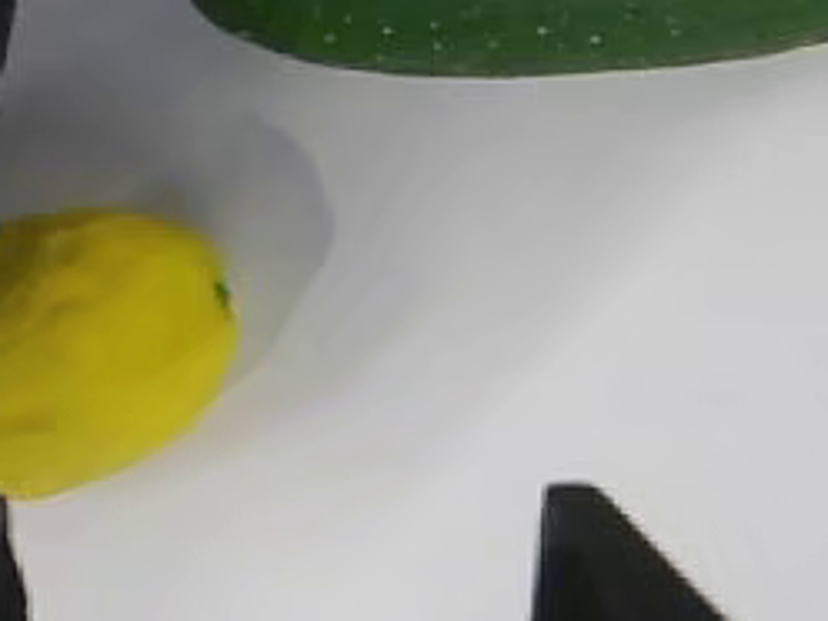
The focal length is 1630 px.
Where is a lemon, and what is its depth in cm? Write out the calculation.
Position in the image: (65, 338)
Opposite edges: (11, 222), (88, 481)
Apparent span = sqrt((88 - 11)**2 + (481 - 222)**2) = 270 px
Physical span ~ 4.7 cm
Distance = focal length * physical span / apparent span = 1630 * 4.7 / 270 = 28.4 cm
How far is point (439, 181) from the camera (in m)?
0.308
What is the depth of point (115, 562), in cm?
31.7
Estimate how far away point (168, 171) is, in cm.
31.9
